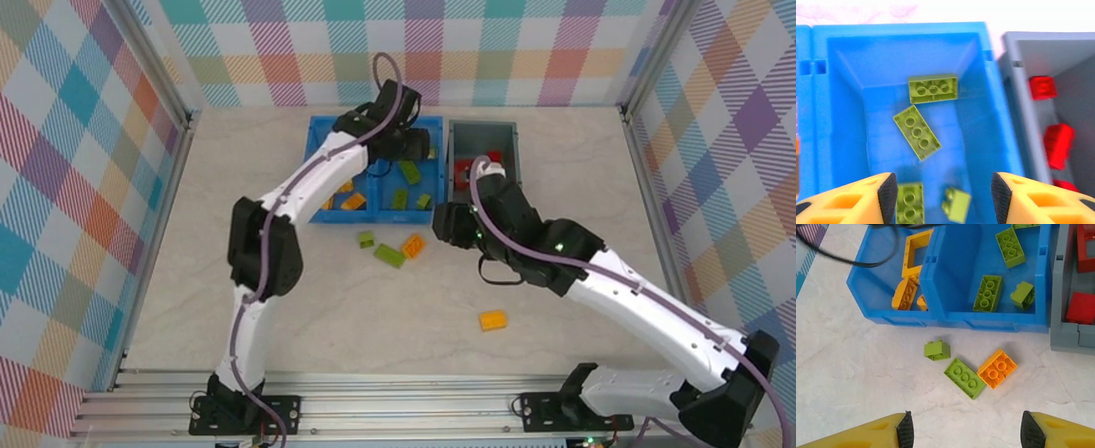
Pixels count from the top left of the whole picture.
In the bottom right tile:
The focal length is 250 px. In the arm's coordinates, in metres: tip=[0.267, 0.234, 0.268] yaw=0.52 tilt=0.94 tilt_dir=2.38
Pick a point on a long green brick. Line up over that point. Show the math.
Long green brick: at (965, 377)
Spot straight below the gripper: (1040, 437)
Error right in the image ≈ -0.095 m
Error up in the image ≈ 0.084 m
Image right, in the arm's axes = (cos(yaw), sin(yaw)) = (cos(0.52), sin(0.52)) = (0.868, 0.497)
Image up, in the arm's axes = (-sin(yaw), cos(yaw)) = (-0.497, 0.868)
Move = error right × image right + error up × image up = -0.095 × (0.868, 0.497) + 0.084 × (-0.497, 0.868) = (-0.124, 0.026) m
New position = tip + move = (0.267, 0.234) + (-0.124, 0.026) = (0.143, 0.260) m
Distance to move = √((-0.124)² + 0.026²) = 0.127 m
Lined up before the move (within 0.02 m)? 0.127 ≥ 0.02, so no
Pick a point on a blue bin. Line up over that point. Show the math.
Blue bin: at (953, 316)
Spot straight below the gripper: (1040, 437)
Error right in the image ≈ -0.094 m
Error up in the image ≈ 0.161 m
Image right, in the arm's axes = (cos(yaw), sin(yaw)) = (cos(0.52), sin(0.52)) = (0.868, 0.497)
Image up, in the arm's axes = (-sin(yaw), cos(yaw)) = (-0.497, 0.868)
Move = error right × image right + error up × image up = -0.094 × (0.868, 0.497) + 0.161 × (-0.497, 0.868) = (-0.162, 0.093) m
New position = tip + move = (0.267, 0.234) + (-0.162, 0.093) = (0.105, 0.327) m
Distance to move = √((-0.162)² + 0.093²) = 0.187 m
Lined up before the move (within 0.02 m)? 0.187 ≥ 0.02, so no
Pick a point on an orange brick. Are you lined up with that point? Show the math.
Orange brick: at (997, 367)
Spot straight below the gripper: (1040, 437)
Error right in the image ≈ -0.042 m
Error up in the image ≈ 0.088 m
Image right, in the arm's axes = (cos(yaw), sin(yaw)) = (cos(0.52), sin(0.52)) = (0.868, 0.497)
Image up, in the arm's axes = (-sin(yaw), cos(yaw)) = (-0.497, 0.868)
Move = error right × image right + error up × image up = -0.042 × (0.868, 0.497) + 0.088 × (-0.497, 0.868) = (-0.080, 0.056) m
New position = tip + move = (0.267, 0.234) + (-0.080, 0.056) = (0.187, 0.290) m
Distance to move = √((-0.080)² + 0.056²) = 0.098 m
Lined up (within 0.02 m)? 0.098 ≥ 0.02, so no
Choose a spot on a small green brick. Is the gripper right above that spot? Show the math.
Small green brick: at (936, 348)
Spot straight below the gripper: (1040, 437)
Error right in the image ≈ -0.132 m
Error up in the image ≈ 0.127 m
Image right, in the arm's axes = (cos(yaw), sin(yaw)) = (cos(0.52), sin(0.52)) = (0.868, 0.497)
Image up, in the arm's axes = (-sin(yaw), cos(yaw)) = (-0.497, 0.868)
Move = error right × image right + error up × image up = -0.132 × (0.868, 0.497) + 0.127 × (-0.497, 0.868) = (-0.178, 0.045) m
New position = tip + move = (0.267, 0.234) + (-0.178, 0.045) = (0.089, 0.279) m
Distance to move = √((-0.178)² + 0.045²) = 0.184 m
Lined up (within 0.02 m)? 0.184 ≥ 0.02, so no
